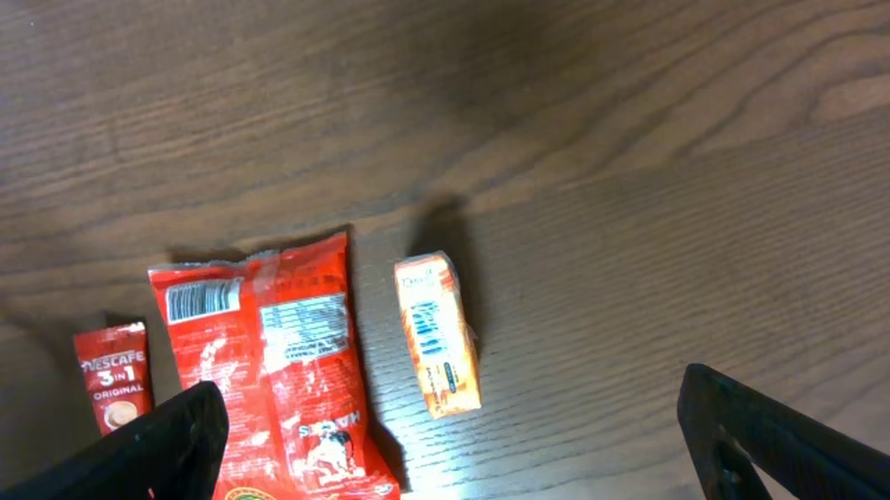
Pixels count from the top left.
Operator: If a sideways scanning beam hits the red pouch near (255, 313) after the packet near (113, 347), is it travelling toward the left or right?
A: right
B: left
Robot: A
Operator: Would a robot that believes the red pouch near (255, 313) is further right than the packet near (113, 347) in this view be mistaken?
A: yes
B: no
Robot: B
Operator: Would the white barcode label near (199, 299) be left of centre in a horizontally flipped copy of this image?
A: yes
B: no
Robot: B
